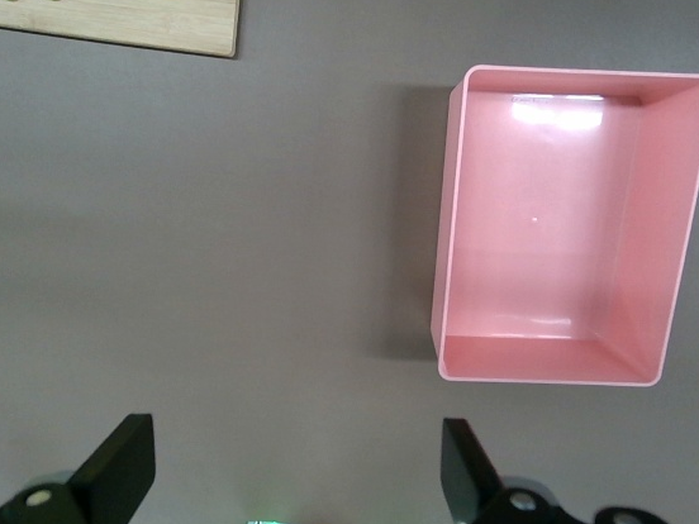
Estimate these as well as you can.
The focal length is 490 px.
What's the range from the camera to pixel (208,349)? It's about 62.5 centimetres away.
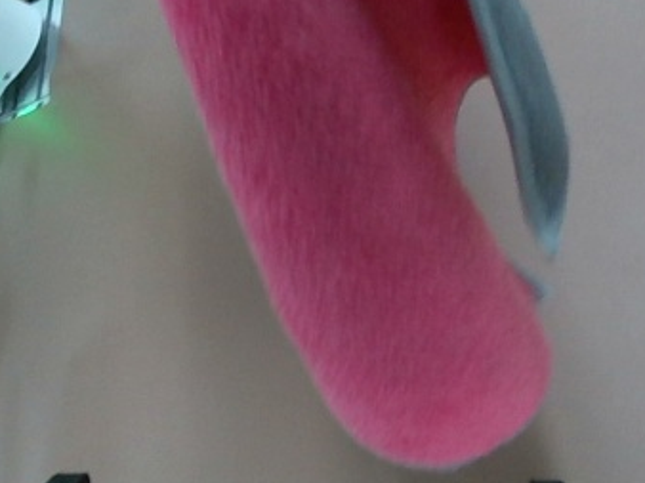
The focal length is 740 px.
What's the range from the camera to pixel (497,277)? It's about 18.2 centimetres away.
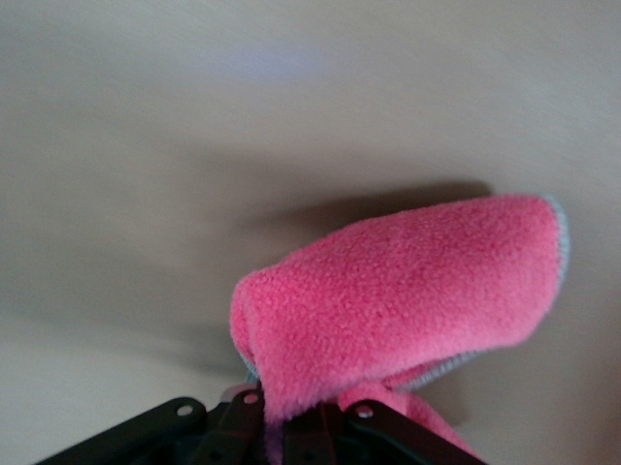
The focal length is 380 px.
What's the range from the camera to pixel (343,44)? It's about 13.5 centimetres away.
